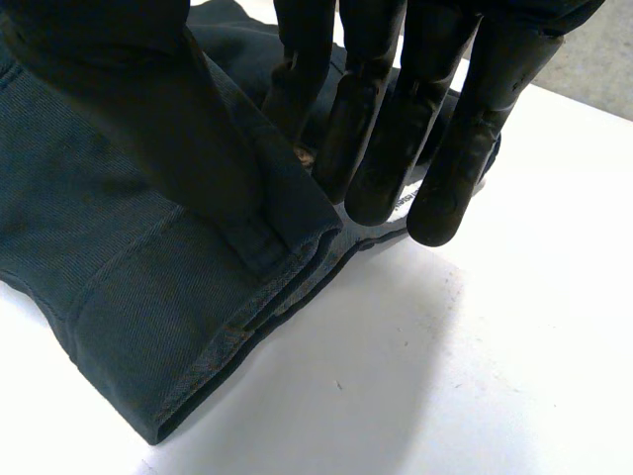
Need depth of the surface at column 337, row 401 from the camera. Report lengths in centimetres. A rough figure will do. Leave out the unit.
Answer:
14
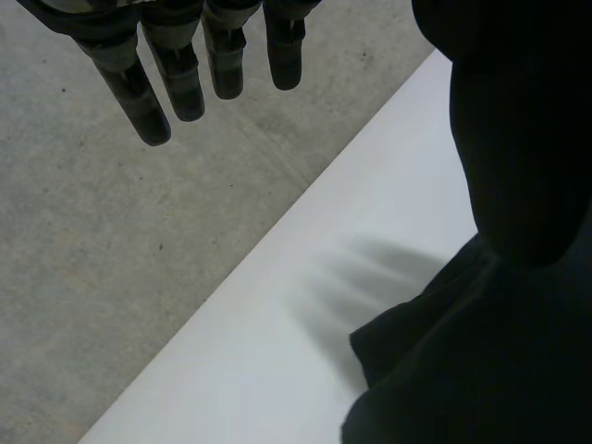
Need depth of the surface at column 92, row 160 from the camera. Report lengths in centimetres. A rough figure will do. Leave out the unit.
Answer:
47
